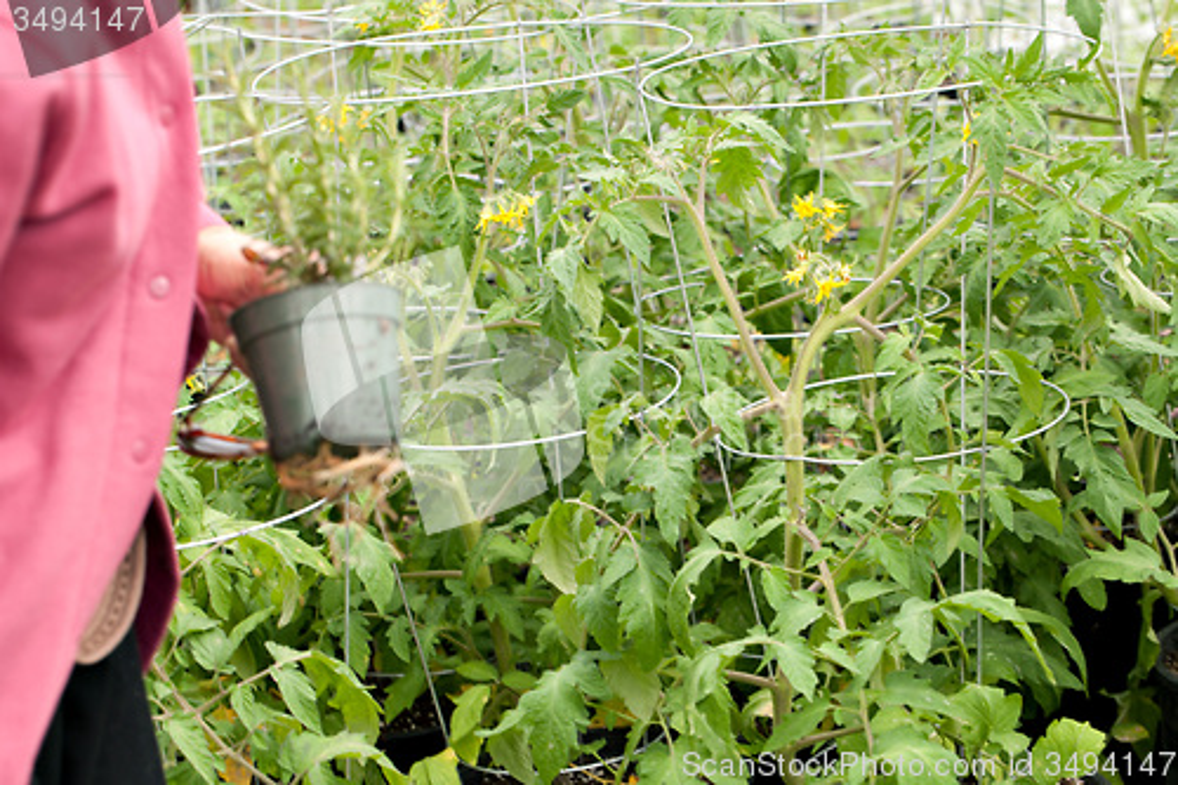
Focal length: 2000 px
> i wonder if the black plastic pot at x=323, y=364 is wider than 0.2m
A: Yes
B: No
B
